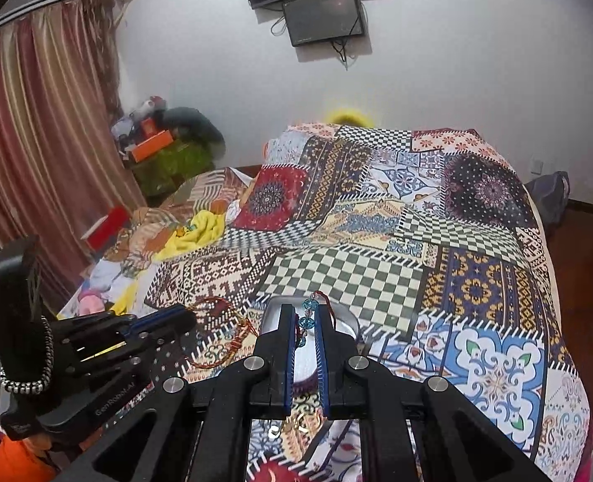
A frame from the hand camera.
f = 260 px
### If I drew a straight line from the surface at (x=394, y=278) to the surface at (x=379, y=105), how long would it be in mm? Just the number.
1284

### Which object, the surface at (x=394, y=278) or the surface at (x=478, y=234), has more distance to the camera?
surface at (x=478, y=234)

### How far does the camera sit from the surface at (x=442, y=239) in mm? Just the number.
349

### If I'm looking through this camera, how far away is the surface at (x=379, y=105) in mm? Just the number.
1242

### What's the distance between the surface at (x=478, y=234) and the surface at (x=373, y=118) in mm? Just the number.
1187

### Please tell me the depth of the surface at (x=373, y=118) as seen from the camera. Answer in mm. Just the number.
1306

